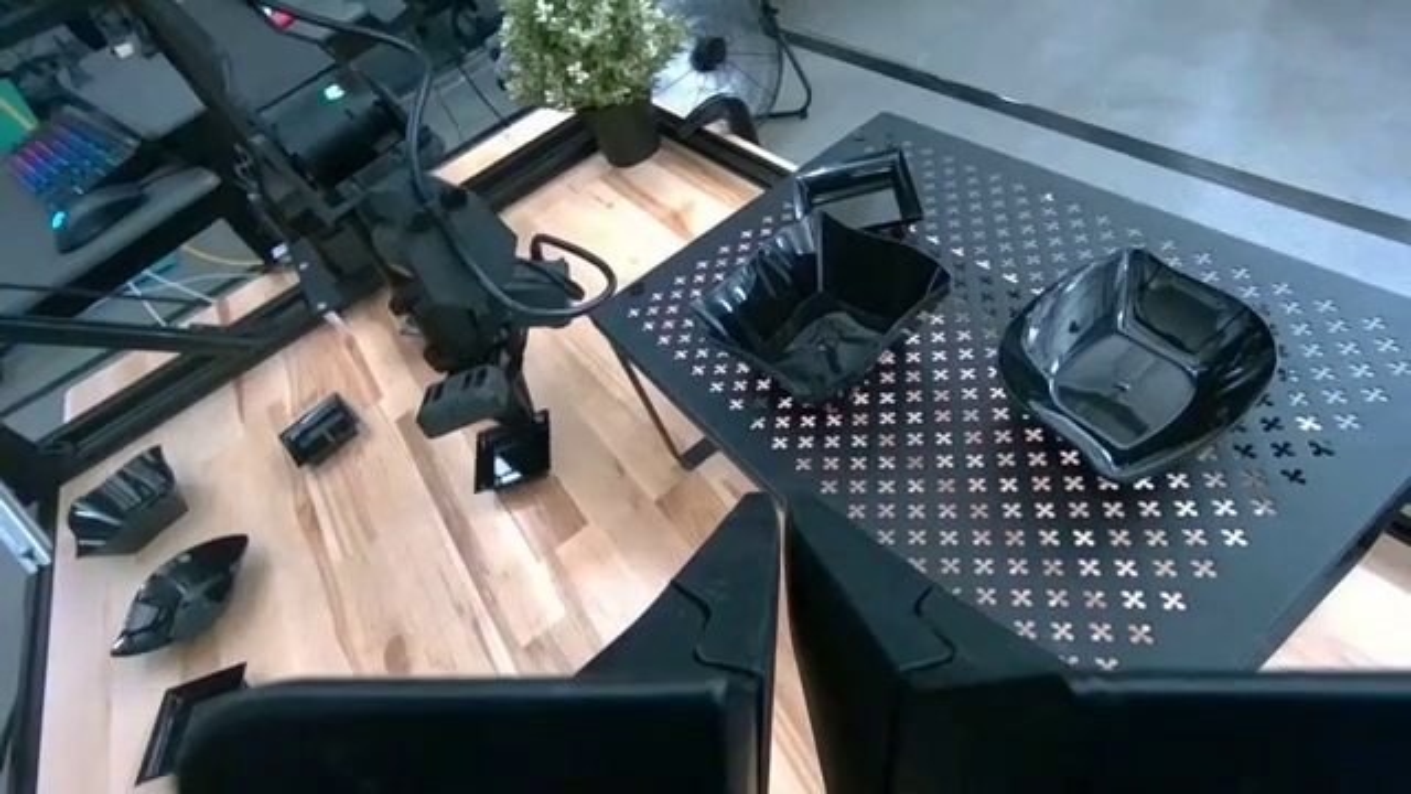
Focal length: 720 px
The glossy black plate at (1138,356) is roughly 0.08 m across.
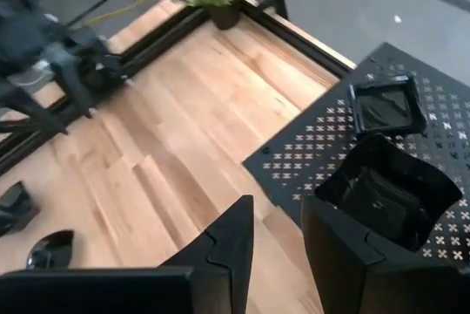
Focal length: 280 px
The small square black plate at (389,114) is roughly 0.06 m across.
